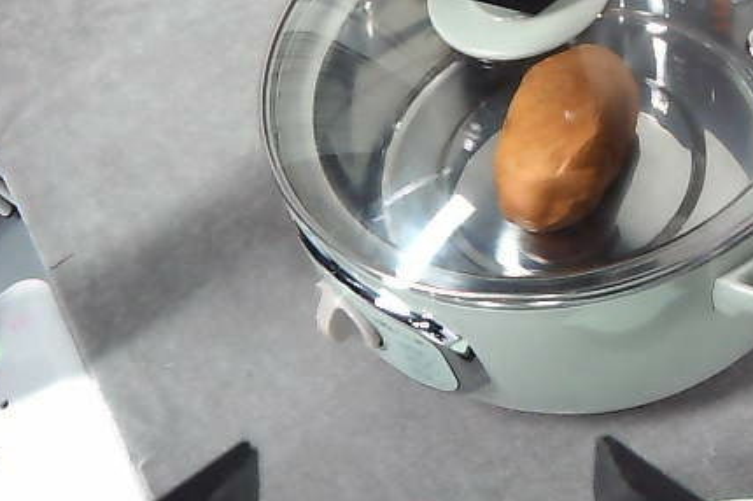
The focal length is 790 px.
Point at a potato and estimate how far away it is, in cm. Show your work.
Pixel: (570, 134)
Edge pixels: (537, 231), (598, 47)
Apparent size = √((598 − 537)² + (231 − 47)²) = 194 px
Real size ≈ 8.9 cm
Distance = focal length × real size ÷ apparent size = 790 × 8.9 ÷ 194 = 36.2 cm
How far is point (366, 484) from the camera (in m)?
0.40
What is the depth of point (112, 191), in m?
0.54
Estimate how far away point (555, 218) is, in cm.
35.8
